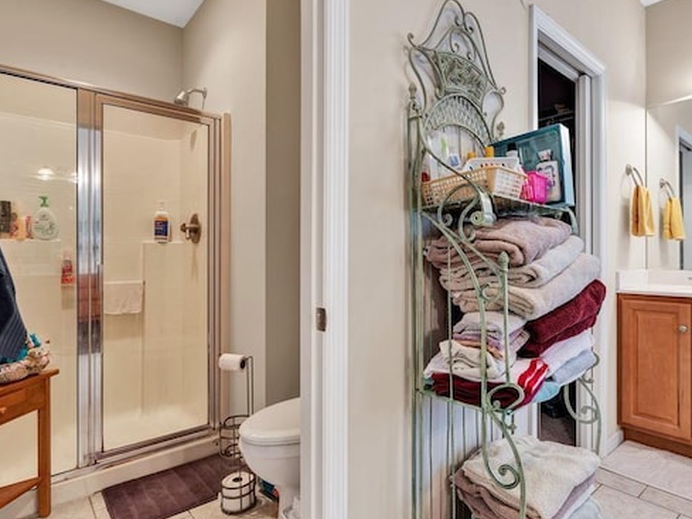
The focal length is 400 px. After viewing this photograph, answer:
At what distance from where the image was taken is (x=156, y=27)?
302 centimetres

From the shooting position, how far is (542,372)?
39.5 inches

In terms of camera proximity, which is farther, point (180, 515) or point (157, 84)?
point (157, 84)

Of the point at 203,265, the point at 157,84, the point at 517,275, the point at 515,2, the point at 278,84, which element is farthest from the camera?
the point at 157,84

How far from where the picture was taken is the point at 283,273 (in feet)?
6.96

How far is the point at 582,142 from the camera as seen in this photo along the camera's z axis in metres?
2.16

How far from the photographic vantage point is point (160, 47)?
3.04 meters

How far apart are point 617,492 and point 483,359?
1.56m

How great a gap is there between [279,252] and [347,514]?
1.33m

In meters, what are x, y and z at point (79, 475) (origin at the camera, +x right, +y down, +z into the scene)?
(-1.25, 1.02, 2.02)

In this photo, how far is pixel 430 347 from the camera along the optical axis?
123 centimetres

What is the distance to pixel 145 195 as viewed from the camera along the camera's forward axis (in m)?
2.68

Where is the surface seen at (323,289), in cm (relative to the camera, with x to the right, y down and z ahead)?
(-5, 7, 100)

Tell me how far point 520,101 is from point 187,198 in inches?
80.2

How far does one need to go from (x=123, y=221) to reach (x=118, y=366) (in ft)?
2.91

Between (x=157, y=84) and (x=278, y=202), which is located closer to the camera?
(x=278, y=202)

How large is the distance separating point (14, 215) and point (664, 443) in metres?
3.76

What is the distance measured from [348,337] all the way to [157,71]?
2867 millimetres

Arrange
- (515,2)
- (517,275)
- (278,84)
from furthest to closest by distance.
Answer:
(278,84) > (515,2) > (517,275)

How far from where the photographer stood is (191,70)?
297 cm

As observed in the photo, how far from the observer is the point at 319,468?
1.00 meters

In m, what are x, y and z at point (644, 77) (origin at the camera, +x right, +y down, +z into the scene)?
(2.03, -1.24, 2.59)

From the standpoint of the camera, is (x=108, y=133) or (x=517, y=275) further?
(x=108, y=133)
